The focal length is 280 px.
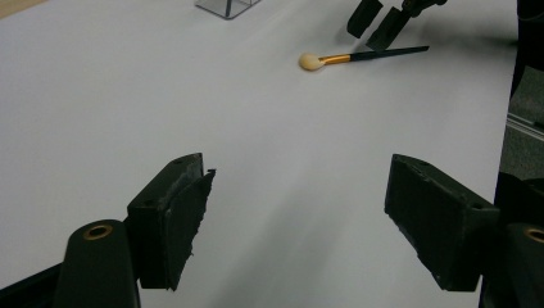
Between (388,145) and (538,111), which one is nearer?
(388,145)

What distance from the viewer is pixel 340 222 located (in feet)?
0.63

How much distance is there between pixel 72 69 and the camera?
0.860 feet

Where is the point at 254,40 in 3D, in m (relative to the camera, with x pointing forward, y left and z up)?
(0.309, 0.018, 0.126)

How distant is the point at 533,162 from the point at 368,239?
137.6 centimetres

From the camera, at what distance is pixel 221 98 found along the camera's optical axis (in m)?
0.25

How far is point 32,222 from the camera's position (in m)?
0.18

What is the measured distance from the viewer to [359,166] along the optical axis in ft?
0.73

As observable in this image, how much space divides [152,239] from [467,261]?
79mm

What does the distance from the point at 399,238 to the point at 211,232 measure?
128 millimetres

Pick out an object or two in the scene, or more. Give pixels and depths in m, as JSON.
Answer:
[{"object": "brush", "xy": [359, 58], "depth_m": 0.298}]

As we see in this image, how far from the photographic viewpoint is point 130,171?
0.20 meters

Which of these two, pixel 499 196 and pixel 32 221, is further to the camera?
pixel 499 196

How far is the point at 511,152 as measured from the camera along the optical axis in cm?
115.1

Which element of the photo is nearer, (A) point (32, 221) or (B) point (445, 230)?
(B) point (445, 230)

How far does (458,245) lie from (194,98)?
0.23 metres

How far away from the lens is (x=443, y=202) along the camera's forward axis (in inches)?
2.90

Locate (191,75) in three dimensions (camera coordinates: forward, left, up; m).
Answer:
(0.270, 0.077, 0.076)
